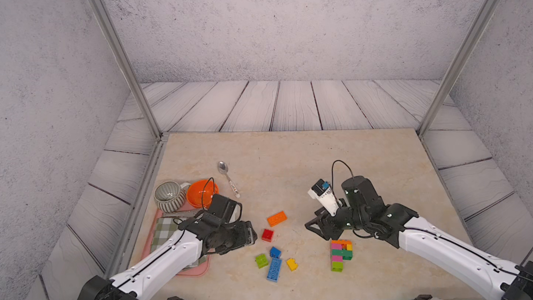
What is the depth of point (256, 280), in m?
0.84
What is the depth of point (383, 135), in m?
1.24
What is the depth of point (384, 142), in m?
1.21
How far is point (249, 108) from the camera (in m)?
1.18
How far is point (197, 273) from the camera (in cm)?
84.6
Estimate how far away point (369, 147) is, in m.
1.19
